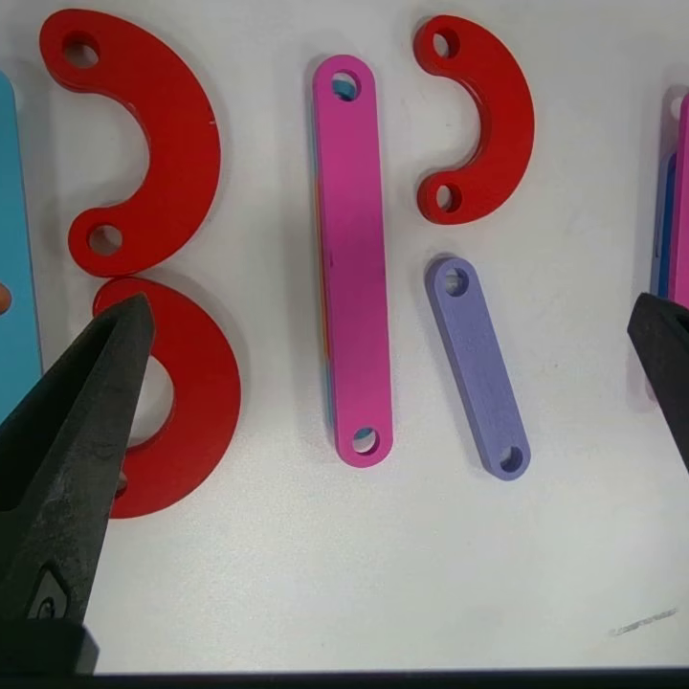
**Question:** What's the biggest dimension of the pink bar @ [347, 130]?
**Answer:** about 13.2 centimetres

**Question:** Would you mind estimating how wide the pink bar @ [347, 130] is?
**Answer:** about 2.1 centimetres

